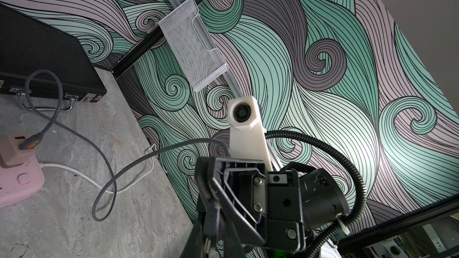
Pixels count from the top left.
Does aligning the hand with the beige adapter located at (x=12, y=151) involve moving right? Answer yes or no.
no
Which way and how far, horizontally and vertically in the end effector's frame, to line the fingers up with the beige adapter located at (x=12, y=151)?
left: 12.5 inches and down: 2.4 inches
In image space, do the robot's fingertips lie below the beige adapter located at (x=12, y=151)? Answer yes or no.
yes
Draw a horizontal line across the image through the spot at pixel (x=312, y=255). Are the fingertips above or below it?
above
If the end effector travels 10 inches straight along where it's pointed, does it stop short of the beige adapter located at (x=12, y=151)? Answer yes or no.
no
